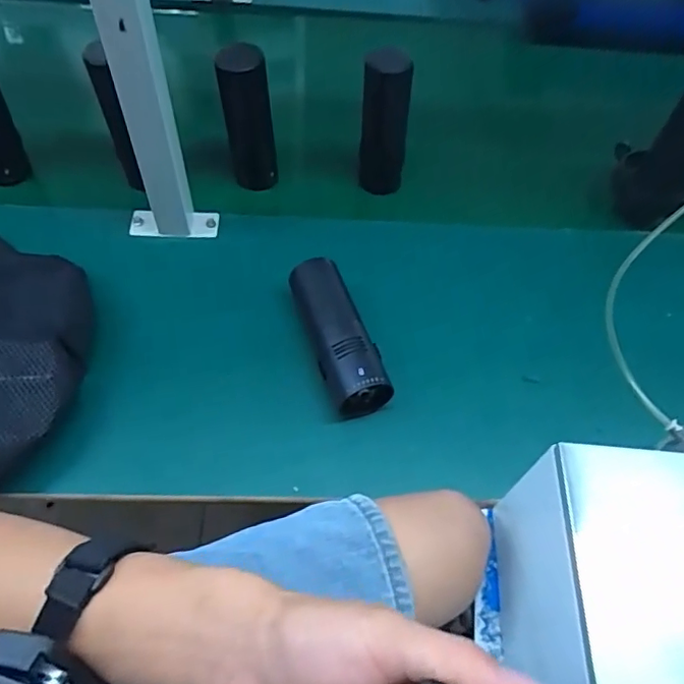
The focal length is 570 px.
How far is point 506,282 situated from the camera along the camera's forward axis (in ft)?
2.086

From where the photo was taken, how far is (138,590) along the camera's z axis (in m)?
0.255

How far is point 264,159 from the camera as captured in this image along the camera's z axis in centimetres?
69.7

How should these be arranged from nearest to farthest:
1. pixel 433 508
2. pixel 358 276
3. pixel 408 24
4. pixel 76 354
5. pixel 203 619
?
pixel 203 619 → pixel 433 508 → pixel 76 354 → pixel 358 276 → pixel 408 24

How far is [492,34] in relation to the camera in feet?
3.636

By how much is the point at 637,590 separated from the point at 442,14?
3.697 feet

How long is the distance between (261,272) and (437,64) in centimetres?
73.1

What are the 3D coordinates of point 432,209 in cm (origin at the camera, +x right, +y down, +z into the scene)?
(12.2, -18.0, 76.9)

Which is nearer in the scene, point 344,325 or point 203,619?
point 203,619

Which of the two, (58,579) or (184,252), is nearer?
(58,579)

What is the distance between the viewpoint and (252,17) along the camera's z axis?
1.045m

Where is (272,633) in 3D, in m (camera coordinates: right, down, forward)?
(-0.028, 0.116, 0.225)

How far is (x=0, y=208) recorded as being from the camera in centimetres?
67.3

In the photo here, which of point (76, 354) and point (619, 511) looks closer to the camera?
point (619, 511)

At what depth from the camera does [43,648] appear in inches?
9.30

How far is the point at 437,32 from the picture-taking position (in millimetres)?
1151

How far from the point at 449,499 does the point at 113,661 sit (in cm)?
27.5

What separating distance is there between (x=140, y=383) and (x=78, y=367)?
0.101 m

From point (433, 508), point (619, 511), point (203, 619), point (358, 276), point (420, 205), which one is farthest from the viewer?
point (420, 205)

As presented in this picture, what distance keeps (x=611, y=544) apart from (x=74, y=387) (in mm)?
471

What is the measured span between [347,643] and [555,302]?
514mm

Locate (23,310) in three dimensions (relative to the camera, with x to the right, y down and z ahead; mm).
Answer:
(-290, -28, 517)

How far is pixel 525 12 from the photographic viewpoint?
1.034 meters
